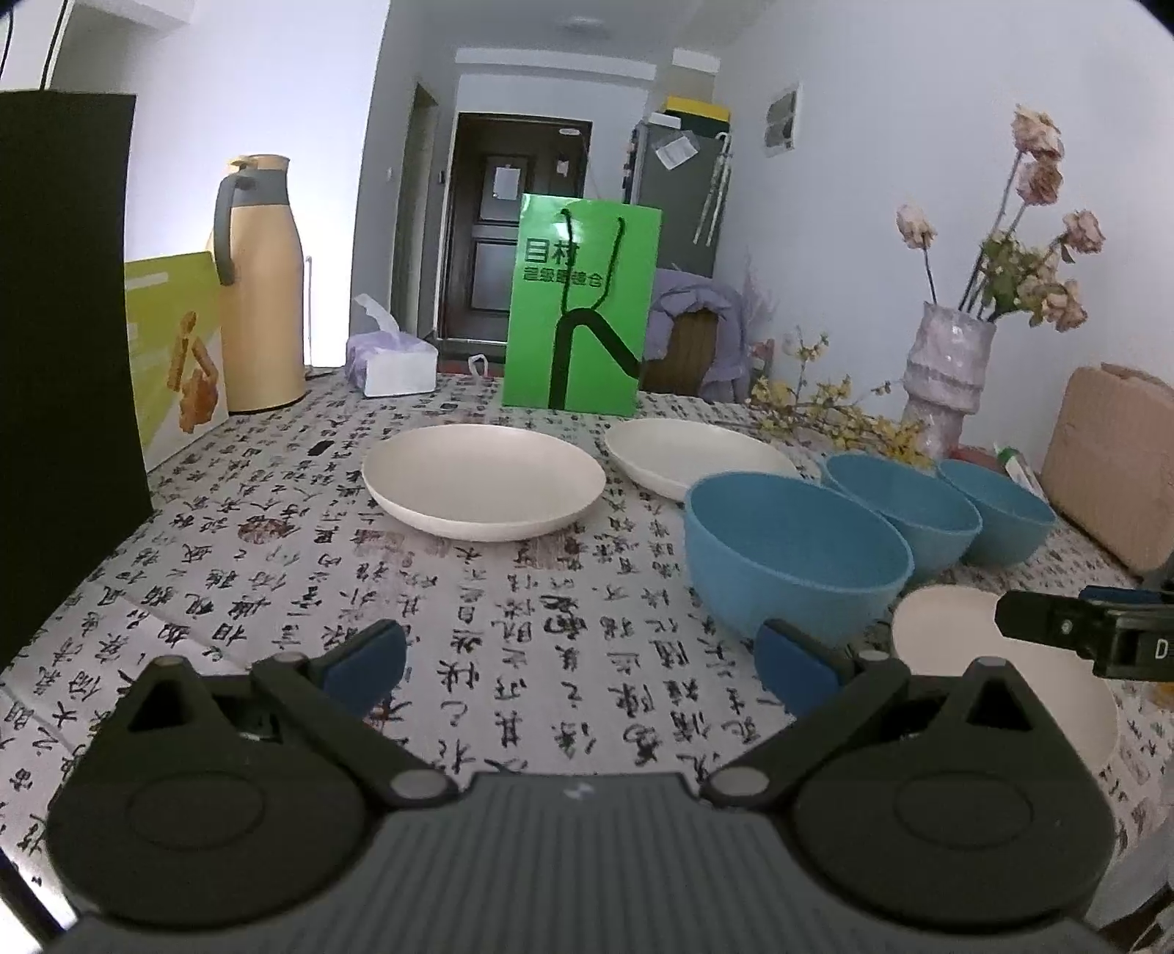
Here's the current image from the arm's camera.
Q1. Is the cardboard box near 173,319 farther from the right or left edge of the photo?
a: left
b: right
A1. b

Q2. To lose sight of the cardboard box near 173,319 as quickly as possible by panning, which way should the camera go, right or left?
a: left
b: right
A2. b

